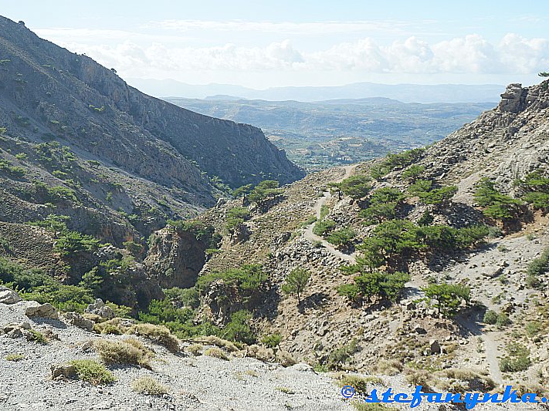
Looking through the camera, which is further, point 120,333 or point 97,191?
point 97,191

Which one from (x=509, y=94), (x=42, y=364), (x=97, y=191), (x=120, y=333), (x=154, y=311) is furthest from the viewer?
(x=97, y=191)

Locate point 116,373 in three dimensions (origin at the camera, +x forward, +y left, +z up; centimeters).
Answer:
(1157, 446, -476)

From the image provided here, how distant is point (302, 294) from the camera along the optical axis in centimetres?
2978

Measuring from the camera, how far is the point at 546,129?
119 feet

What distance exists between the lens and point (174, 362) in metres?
14.3

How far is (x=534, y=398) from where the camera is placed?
43.3 ft

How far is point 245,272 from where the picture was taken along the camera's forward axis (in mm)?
33002

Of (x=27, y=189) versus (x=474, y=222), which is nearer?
(x=474, y=222)

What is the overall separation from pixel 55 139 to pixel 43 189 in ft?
93.2

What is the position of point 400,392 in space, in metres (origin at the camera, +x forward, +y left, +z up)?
(13.52, -4.17, -6.18)

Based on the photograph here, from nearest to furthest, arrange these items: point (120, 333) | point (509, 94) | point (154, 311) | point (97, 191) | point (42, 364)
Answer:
point (42, 364), point (120, 333), point (154, 311), point (509, 94), point (97, 191)

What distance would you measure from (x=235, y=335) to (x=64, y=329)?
519 inches

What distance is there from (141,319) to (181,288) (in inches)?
678

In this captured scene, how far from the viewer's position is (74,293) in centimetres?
2679

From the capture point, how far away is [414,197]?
129ft

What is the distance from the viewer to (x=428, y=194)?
3527 centimetres

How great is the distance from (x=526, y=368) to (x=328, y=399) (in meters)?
9.21

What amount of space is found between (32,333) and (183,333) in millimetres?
11352

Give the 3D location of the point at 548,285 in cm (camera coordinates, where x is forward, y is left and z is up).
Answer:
(2191, -1471, -431)

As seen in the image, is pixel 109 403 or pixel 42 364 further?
pixel 42 364

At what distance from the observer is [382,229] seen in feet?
107

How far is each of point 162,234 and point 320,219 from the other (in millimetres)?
20559
